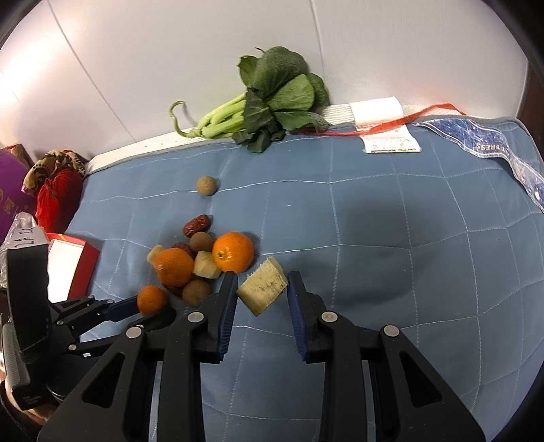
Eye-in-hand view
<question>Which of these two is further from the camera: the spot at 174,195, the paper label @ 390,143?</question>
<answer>the spot at 174,195</answer>
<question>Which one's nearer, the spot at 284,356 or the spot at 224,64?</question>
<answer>the spot at 284,356</answer>
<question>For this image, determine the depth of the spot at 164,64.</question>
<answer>0.225 m</answer>
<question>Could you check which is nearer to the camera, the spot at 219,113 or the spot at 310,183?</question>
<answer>the spot at 310,183</answer>
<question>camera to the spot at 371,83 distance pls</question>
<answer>0.209 m</answer>
